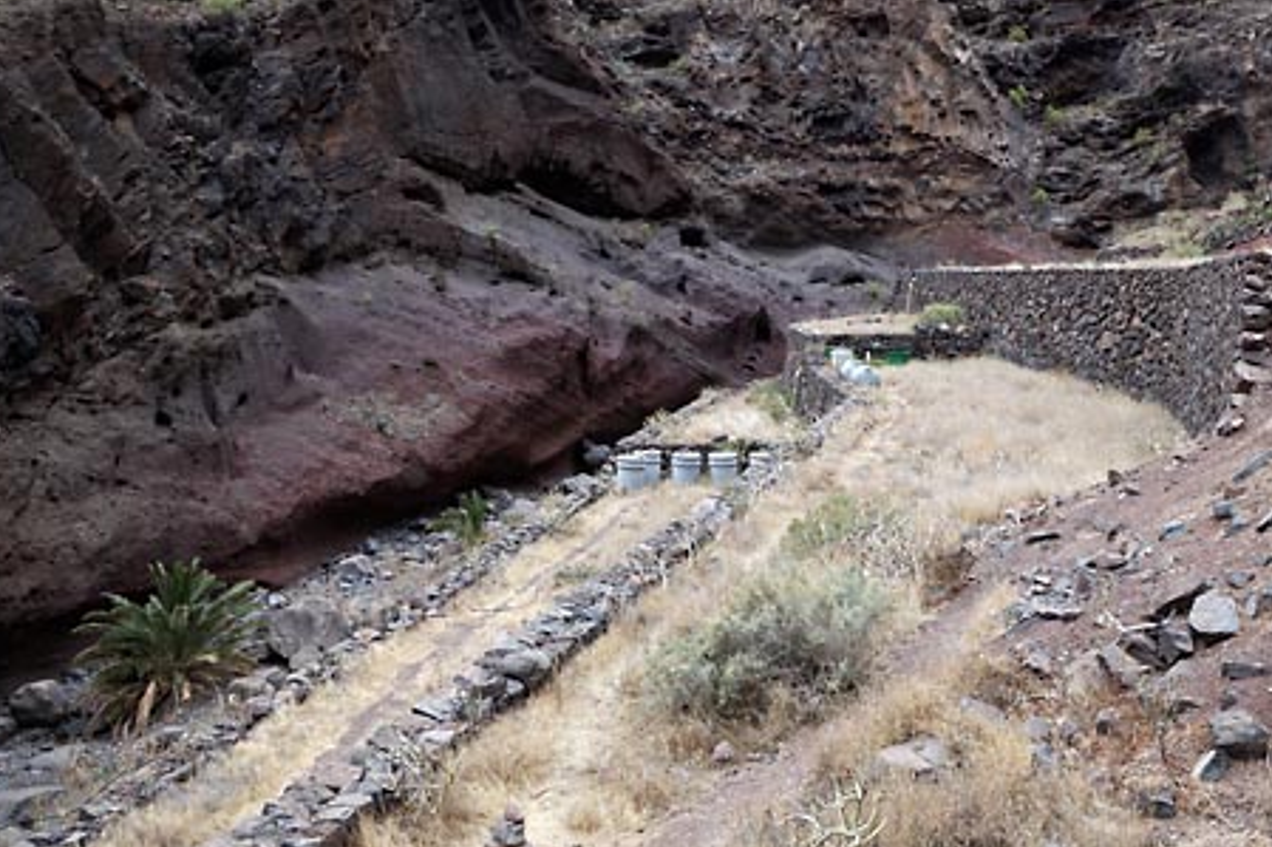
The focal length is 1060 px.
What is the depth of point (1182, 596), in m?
6.436
